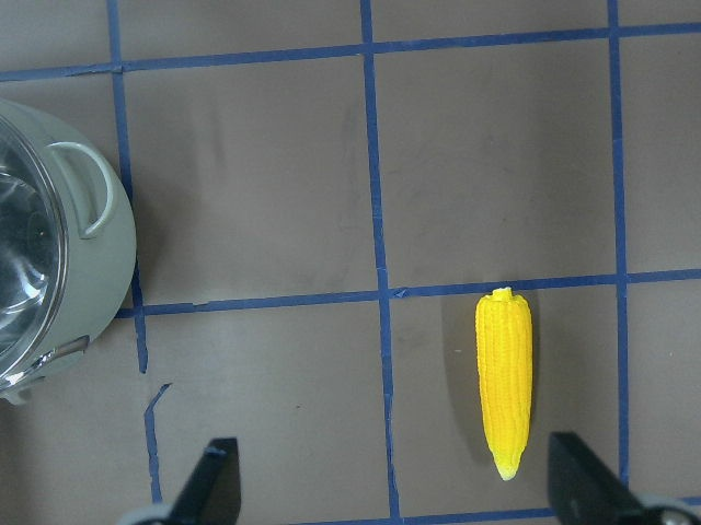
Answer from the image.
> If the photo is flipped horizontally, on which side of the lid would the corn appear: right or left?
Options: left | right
left
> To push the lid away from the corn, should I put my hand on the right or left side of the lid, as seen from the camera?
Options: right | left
right
